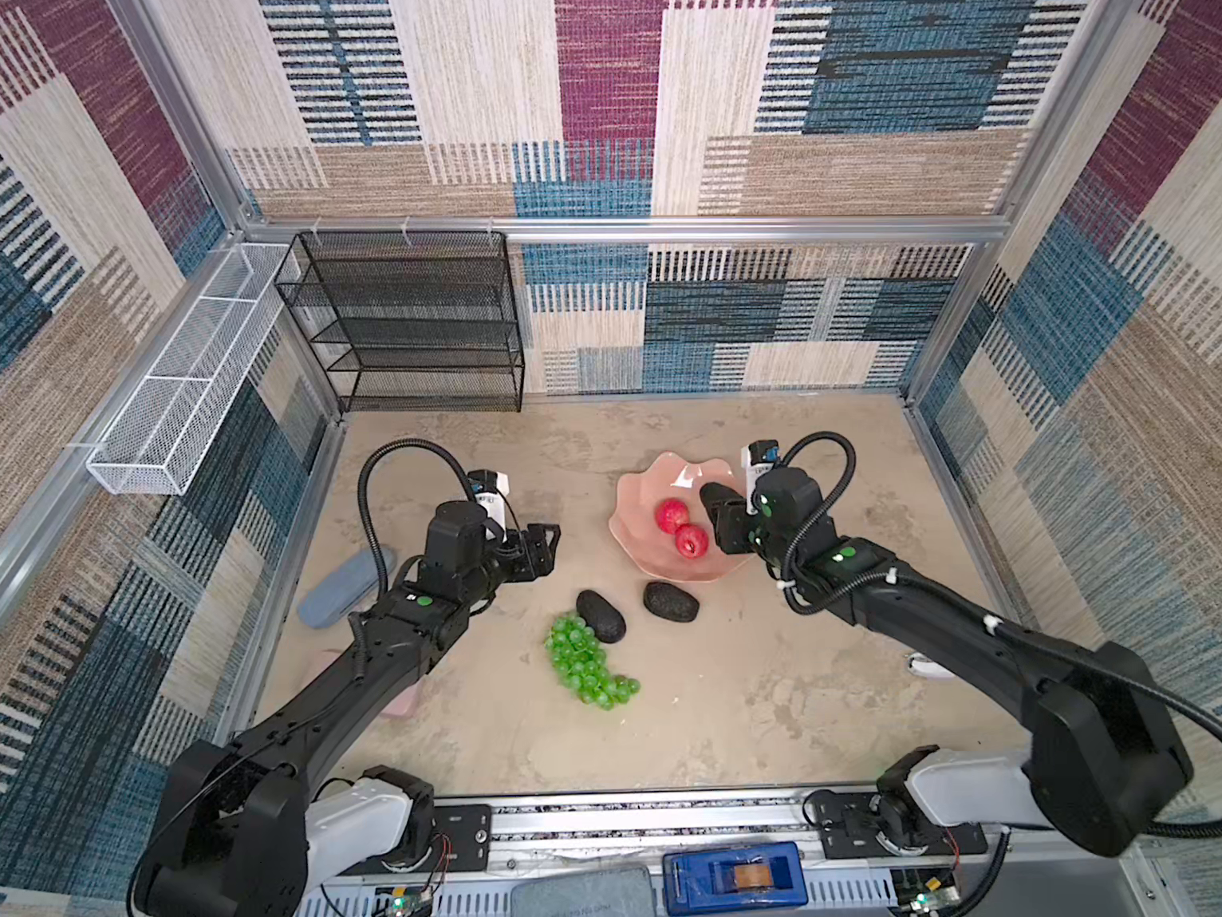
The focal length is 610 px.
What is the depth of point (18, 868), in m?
0.58
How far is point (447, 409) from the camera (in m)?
1.24
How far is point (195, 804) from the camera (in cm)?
40.6
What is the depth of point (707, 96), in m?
0.83
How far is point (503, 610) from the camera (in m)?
0.94
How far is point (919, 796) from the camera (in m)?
0.64
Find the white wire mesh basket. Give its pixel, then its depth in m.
(154, 439), 0.720 m
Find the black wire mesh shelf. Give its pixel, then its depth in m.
(385, 318), 1.117 m
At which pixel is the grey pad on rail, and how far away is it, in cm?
(611, 891), 68.7 cm
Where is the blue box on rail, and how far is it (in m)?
(753, 876), 0.668 m
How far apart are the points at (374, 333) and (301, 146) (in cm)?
34.4
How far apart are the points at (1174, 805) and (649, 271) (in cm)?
90.9
